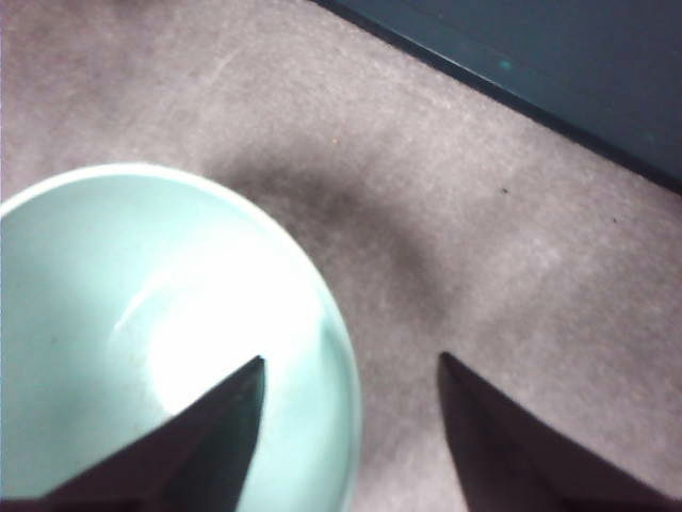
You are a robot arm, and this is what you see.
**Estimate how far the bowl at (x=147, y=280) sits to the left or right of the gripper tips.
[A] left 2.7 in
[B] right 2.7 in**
A

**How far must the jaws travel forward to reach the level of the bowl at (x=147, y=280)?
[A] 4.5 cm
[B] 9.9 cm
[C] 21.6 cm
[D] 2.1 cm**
A

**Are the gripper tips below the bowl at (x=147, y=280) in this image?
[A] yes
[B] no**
A

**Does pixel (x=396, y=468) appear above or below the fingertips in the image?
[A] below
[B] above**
A

